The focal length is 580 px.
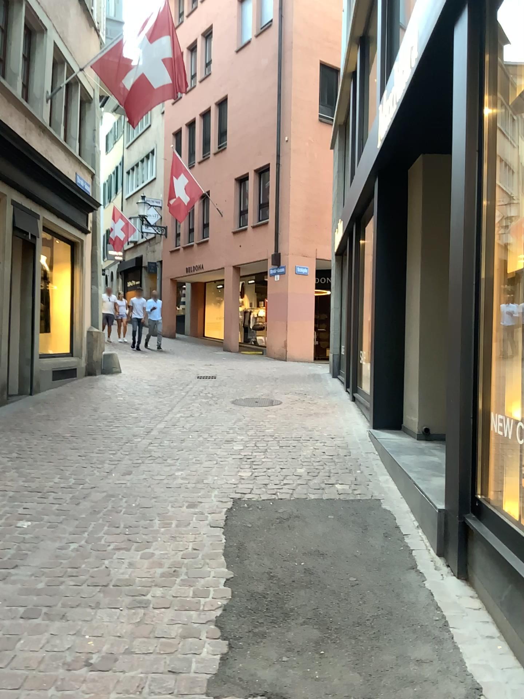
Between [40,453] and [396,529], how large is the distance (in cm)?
310

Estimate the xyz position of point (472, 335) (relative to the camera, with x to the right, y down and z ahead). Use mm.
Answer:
(1019, -29, 2803)

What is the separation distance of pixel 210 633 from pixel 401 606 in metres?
0.83

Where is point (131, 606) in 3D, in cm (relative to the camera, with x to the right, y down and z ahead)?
(-56, 113, 249)

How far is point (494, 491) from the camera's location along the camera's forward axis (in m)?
2.71

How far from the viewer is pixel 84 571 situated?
2826mm

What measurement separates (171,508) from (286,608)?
4.67 feet

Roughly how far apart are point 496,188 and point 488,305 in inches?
22.4

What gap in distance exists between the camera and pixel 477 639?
2240 mm

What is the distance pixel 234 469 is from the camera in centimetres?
460

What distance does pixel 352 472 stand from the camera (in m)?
4.53

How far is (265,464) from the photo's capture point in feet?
15.6

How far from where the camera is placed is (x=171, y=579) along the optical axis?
274 cm

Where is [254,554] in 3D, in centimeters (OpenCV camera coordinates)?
(-4, 111, 304)

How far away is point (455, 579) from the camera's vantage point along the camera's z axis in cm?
271

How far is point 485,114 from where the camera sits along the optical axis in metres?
2.81

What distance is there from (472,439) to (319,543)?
1.02 metres
